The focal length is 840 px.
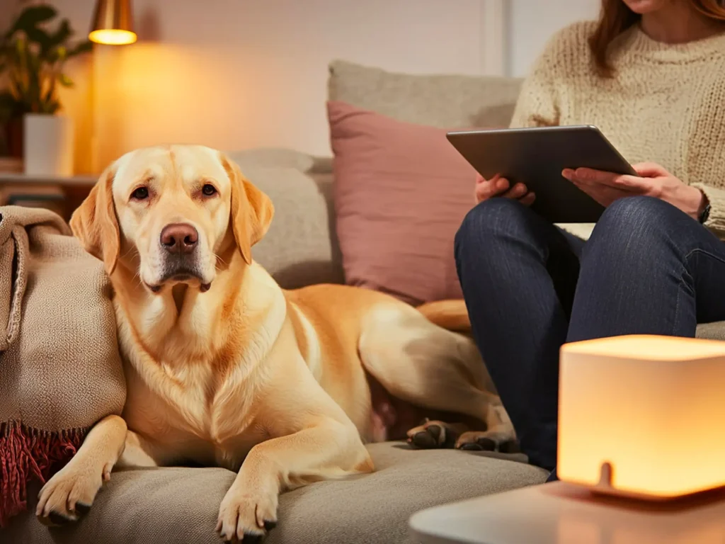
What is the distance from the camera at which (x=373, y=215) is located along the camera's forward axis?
194cm

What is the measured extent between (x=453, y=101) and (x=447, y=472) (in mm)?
1180

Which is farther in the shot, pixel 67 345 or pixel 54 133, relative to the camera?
pixel 54 133

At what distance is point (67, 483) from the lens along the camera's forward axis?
3.82 ft

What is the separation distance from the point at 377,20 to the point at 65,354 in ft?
6.69

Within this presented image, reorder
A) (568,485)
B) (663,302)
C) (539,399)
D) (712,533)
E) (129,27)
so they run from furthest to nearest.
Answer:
(129,27) > (539,399) > (663,302) > (568,485) > (712,533)

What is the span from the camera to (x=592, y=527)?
665 mm

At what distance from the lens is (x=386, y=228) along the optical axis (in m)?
1.93

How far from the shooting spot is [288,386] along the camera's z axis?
1371mm

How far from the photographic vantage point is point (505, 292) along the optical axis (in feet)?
4.64

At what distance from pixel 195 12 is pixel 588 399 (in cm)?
296

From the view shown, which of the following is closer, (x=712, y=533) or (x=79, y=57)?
(x=712, y=533)

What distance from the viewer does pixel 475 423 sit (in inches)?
69.3

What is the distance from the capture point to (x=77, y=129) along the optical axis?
3648 millimetres

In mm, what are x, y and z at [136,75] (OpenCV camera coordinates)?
(-935, -815, 3492)

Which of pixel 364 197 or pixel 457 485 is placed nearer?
pixel 457 485

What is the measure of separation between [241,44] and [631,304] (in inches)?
94.9

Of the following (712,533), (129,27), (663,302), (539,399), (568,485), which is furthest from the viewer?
(129,27)

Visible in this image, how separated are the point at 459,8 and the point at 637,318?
1.93 metres

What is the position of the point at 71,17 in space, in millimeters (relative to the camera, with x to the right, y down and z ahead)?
(-1242, -1088, 3598)

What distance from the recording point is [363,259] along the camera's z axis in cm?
192

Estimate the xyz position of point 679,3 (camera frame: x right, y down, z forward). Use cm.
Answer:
(66, -56, 175)

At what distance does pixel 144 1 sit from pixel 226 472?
266 centimetres
